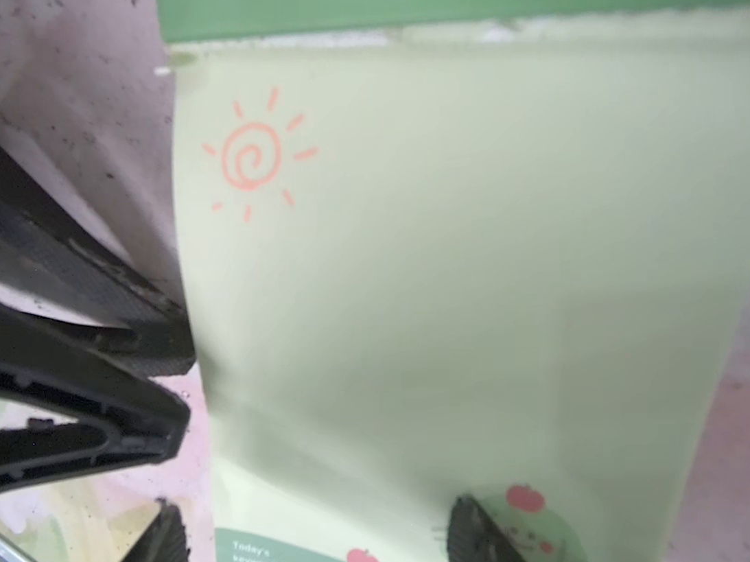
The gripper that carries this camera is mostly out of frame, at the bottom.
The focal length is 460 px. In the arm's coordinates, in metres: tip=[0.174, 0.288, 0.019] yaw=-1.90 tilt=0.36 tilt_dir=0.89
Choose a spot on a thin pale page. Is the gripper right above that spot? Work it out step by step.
Thin pale page: at (475, 211)
Where the gripper would land: (327, 499)
Offset right in the picture ~ 0.024 m
Offset up in the picture ~ 0.063 m
Picture right, in the arm's axes = (cos(yaw), sin(yaw)) = (cos(-1.90), sin(-1.90)) = (-0.323, -0.946)
Picture up, in the arm's axes = (-sin(yaw), cos(yaw)) = (0.946, -0.323)
Move = offset right * picture right + offset up * picture up = 0.024 * (-0.323, -0.946) + 0.063 * (0.946, -0.323) = (0.052, -0.043) m
New position = tip + move = (0.174, 0.288) + (0.052, -0.043) = (0.226, 0.245) m
Distance to move = sqrt(0.052**2 + (-0.043)**2) = 0.067 m
Lined up (within 0.02 m)? 0.067 >= 0.02, so no
